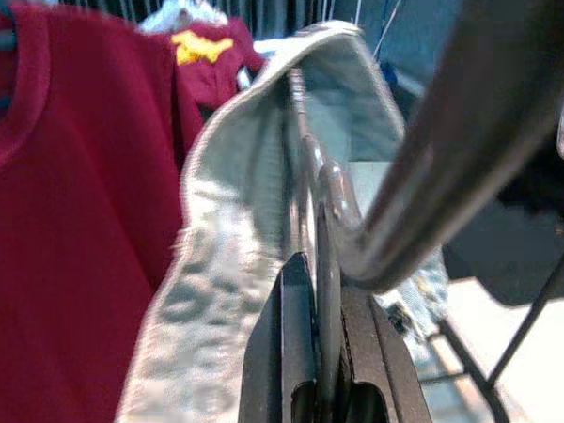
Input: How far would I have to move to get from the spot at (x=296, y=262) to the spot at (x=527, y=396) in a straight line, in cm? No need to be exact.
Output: Somewhere around 104 centimetres.
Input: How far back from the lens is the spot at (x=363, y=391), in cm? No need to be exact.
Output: It's about 7 centimetres away.
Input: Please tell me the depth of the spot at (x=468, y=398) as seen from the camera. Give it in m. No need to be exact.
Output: The depth is 0.86 metres.
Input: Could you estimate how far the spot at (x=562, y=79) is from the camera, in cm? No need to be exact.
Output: I'd estimate 5 centimetres.
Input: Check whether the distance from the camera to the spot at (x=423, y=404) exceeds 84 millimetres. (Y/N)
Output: N.
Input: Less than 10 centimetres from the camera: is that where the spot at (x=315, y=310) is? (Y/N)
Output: Y.
